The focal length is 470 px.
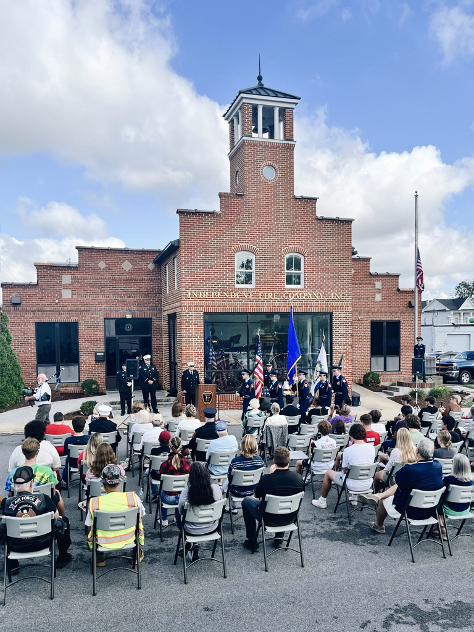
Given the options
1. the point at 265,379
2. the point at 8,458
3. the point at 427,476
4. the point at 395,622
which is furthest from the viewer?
the point at 265,379

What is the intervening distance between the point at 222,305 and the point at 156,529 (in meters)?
10.9

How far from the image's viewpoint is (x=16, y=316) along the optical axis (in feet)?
64.7

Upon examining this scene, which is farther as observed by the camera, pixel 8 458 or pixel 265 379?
pixel 265 379

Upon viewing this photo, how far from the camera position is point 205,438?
876 cm

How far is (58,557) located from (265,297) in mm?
12837

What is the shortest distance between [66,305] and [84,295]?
852 millimetres

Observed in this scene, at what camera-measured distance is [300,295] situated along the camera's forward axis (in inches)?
717

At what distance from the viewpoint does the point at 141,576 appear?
5.73 metres

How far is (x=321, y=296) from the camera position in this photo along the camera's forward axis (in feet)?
60.7

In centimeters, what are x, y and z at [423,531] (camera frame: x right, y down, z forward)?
(268, 309, 671)

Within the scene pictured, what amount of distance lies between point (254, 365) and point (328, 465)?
9.30 metres

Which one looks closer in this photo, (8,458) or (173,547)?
(173,547)

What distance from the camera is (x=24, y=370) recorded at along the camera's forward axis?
1972 cm

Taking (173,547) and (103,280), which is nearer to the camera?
(173,547)

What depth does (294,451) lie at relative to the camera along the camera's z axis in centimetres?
926

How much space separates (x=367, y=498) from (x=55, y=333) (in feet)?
53.0

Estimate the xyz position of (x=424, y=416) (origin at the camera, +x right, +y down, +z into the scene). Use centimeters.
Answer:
(470, 252, 1170)

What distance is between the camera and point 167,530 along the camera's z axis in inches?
282

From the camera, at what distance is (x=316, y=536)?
694cm

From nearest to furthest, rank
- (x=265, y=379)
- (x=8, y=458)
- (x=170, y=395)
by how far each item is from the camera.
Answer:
1. (x=8, y=458)
2. (x=265, y=379)
3. (x=170, y=395)

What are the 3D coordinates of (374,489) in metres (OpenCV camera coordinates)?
(2.42, 3.03, 8.20)

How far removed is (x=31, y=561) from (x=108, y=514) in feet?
5.89
